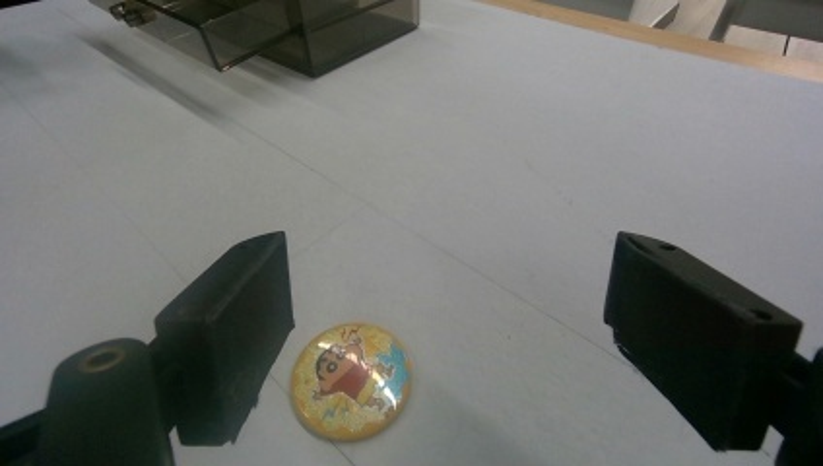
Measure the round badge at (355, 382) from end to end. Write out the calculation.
Real size: about 4.3 cm
Opposite edges: (292, 382), (408, 382)
Apparent size = 408 - 292 = 116 px
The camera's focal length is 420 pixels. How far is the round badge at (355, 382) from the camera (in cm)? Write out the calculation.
Distance from the camera = focal length * real size / apparent size = 420 * 4.3 / 116 = 15.6 cm
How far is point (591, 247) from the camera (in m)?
0.203
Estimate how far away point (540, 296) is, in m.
0.184
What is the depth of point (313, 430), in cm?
14.4
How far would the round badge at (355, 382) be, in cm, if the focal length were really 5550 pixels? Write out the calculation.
Distance from the camera = focal length * real size / apparent size = 5550 * 4.3 / 116 = 205.7 cm
